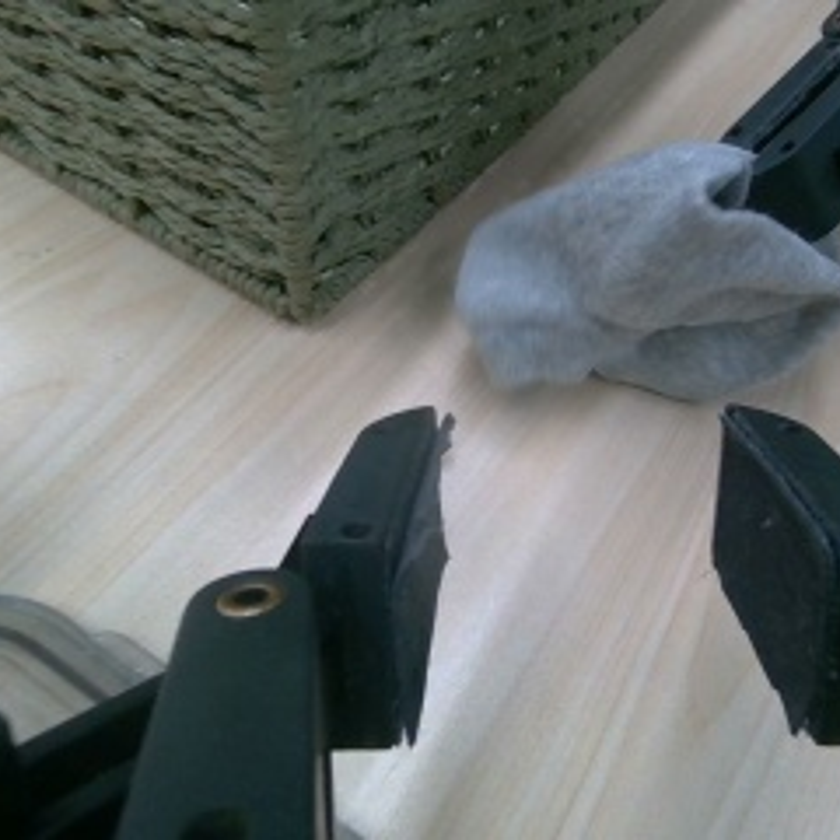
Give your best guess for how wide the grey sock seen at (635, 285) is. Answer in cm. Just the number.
7.3
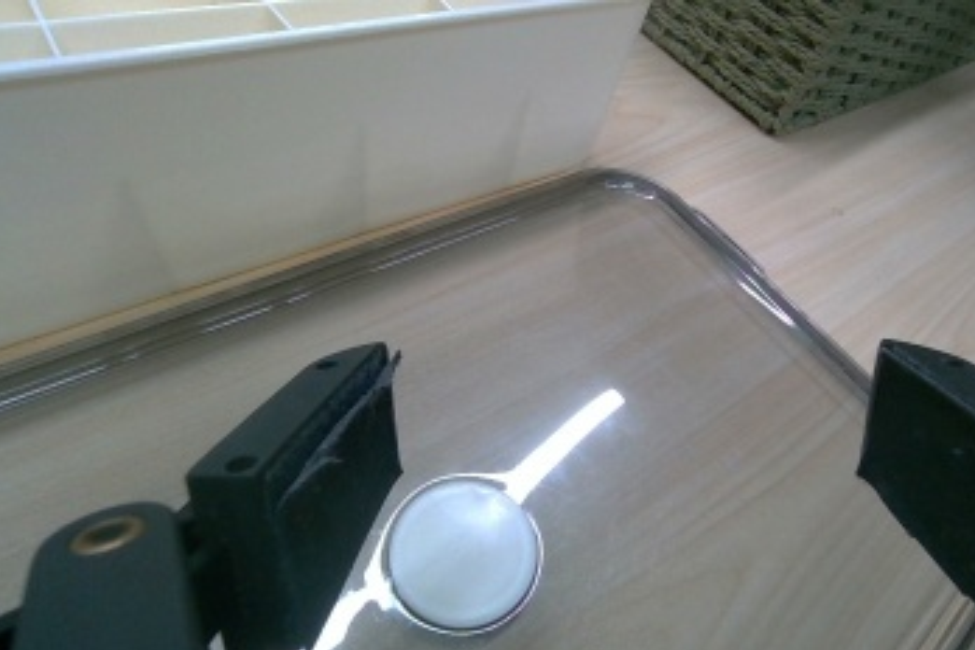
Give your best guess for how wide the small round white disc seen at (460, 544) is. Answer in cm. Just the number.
3.6
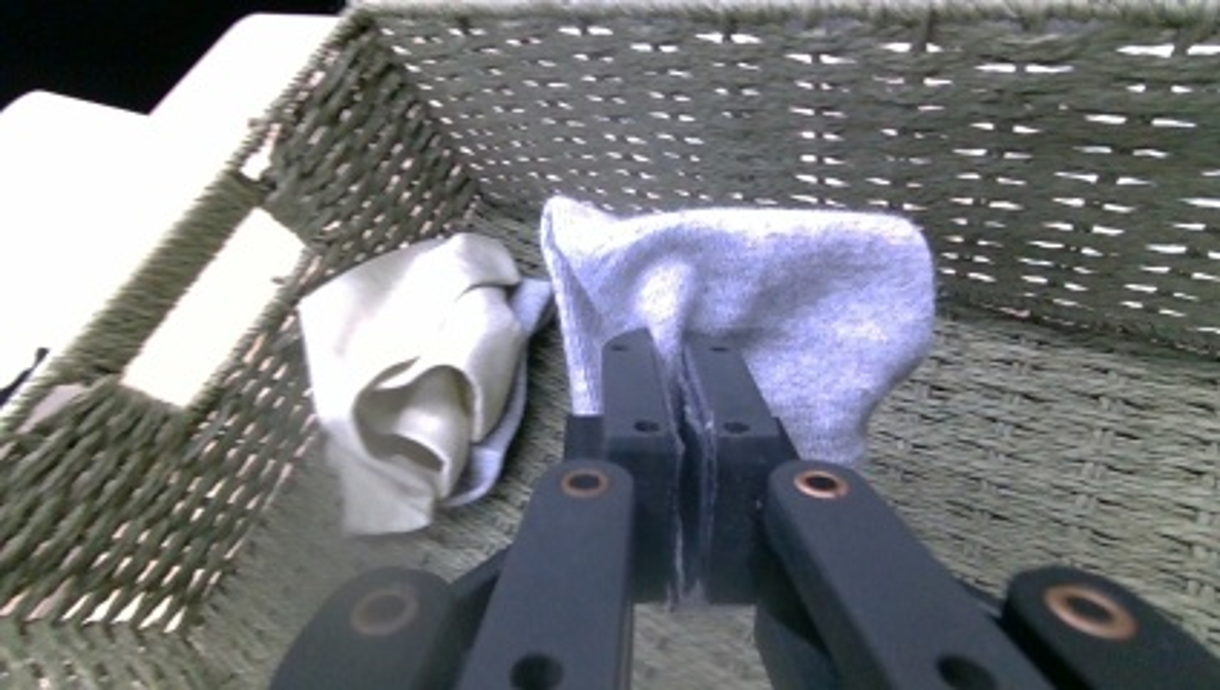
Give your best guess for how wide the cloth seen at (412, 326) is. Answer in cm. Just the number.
7.6
